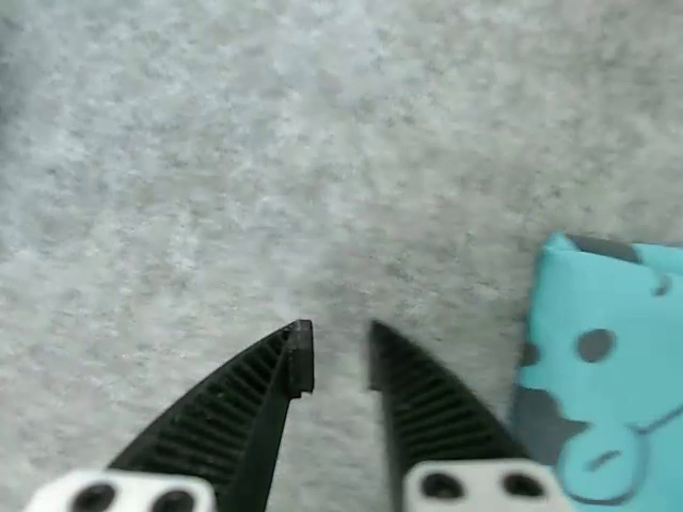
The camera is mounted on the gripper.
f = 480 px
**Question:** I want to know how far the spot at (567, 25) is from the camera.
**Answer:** about 0.124 metres

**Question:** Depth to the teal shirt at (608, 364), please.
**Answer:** about 0.124 metres

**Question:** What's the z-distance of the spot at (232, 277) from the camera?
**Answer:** about 0.135 metres

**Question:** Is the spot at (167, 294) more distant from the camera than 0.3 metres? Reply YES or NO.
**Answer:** NO

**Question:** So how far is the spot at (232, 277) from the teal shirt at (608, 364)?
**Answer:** about 0.101 metres

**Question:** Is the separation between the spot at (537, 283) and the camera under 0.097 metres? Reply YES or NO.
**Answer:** NO

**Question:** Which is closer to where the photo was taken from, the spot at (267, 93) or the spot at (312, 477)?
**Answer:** the spot at (267, 93)

